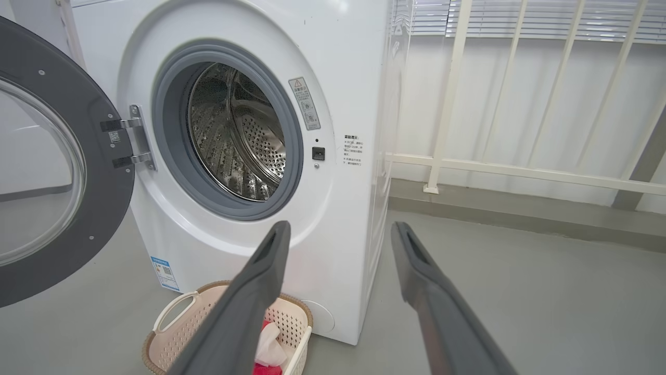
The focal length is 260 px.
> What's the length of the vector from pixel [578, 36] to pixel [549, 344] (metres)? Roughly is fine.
1.17 m
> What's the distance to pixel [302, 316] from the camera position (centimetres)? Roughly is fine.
58 cm
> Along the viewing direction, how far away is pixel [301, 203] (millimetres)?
514 mm
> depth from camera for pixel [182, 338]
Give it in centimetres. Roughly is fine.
57 cm
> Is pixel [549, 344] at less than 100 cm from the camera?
yes
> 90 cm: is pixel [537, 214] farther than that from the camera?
yes
